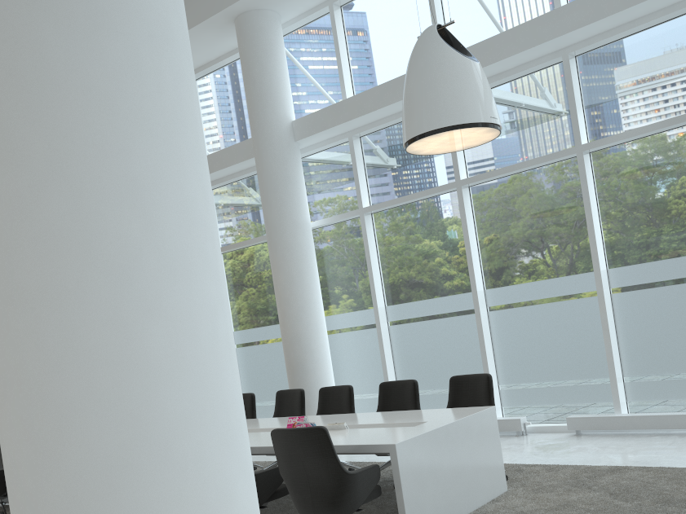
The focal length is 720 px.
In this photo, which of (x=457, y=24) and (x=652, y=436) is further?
(x=457, y=24)

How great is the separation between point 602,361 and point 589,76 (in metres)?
3.18

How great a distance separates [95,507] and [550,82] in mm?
7913

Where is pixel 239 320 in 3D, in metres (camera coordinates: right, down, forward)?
(-1.72, 1.06, 11.98)

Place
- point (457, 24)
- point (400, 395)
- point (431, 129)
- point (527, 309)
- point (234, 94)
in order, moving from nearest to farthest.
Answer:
point (431, 129), point (400, 395), point (527, 309), point (457, 24), point (234, 94)

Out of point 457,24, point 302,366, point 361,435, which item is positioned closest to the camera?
point 361,435

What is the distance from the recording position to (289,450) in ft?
15.5

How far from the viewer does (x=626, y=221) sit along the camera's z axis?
7949 mm

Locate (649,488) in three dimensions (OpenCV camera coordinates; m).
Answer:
(2.36, 1.77, 5.39)

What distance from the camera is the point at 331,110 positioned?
9996mm

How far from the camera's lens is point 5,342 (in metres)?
1.77

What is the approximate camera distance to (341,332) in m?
10.7

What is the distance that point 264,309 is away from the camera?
11.6 metres

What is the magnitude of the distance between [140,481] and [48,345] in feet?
1.29

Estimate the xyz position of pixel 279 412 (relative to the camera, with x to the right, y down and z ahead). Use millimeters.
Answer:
(-739, 1805, 8265)

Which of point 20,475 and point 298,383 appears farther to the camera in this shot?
point 298,383

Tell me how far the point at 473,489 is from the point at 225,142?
809 centimetres

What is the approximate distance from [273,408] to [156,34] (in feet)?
33.1

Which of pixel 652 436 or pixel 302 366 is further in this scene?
pixel 302 366

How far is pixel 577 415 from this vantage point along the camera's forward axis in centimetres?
808

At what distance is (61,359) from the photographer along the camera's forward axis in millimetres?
1713

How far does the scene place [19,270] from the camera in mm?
1751

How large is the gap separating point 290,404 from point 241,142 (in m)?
4.57
